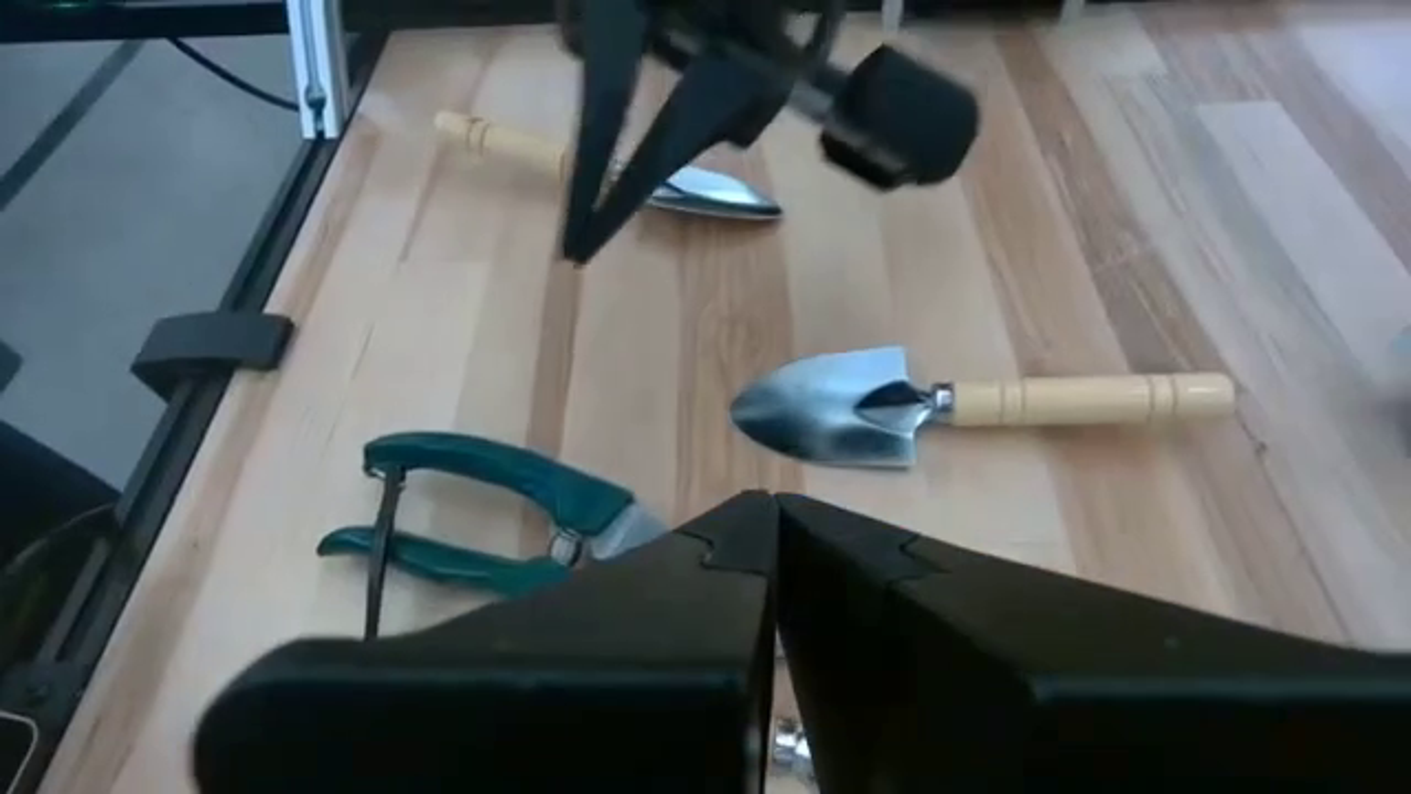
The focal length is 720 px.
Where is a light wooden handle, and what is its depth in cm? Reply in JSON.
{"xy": [1134, 398], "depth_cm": 25.4}
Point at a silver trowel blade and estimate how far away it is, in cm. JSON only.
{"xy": [796, 411], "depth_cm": 27.2}
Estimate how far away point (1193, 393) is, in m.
0.251
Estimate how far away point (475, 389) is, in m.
0.285
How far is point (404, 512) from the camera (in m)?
0.255
